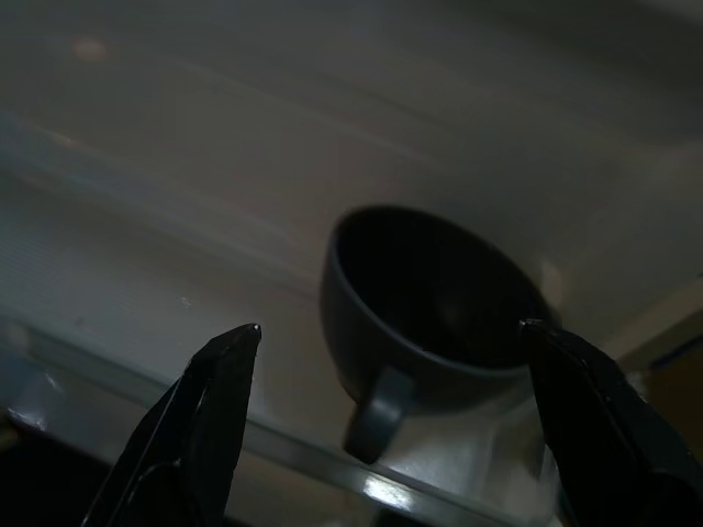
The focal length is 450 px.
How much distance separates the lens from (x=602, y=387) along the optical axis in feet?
0.249

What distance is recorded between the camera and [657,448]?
0.214 ft

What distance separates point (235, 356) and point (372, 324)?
0.081 meters

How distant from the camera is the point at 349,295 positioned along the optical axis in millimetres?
175

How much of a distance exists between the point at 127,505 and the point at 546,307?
186 mm

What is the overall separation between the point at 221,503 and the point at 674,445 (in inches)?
2.92

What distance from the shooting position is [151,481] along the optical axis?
0.208 feet

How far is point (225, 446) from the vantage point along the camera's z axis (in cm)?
8.3

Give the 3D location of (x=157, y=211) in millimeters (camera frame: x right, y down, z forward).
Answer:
(-129, -31, 294)

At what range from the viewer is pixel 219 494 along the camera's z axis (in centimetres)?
7.8

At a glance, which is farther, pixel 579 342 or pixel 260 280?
pixel 260 280

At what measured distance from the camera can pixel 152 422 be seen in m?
0.072

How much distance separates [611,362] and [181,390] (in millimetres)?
78

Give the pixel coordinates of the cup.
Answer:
[423,302]

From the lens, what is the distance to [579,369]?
3.18 inches

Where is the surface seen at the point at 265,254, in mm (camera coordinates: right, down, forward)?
(-57, -3, 292)
